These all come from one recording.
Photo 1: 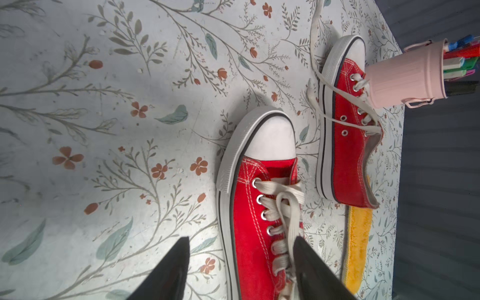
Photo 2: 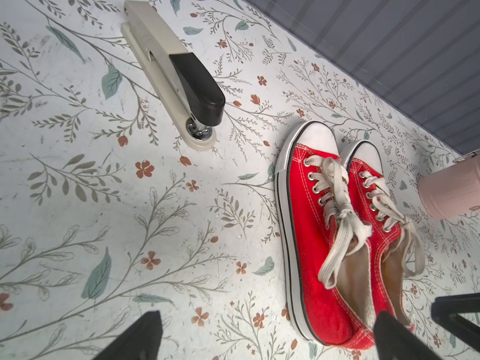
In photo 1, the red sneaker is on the right.
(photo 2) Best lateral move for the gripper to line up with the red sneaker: right.
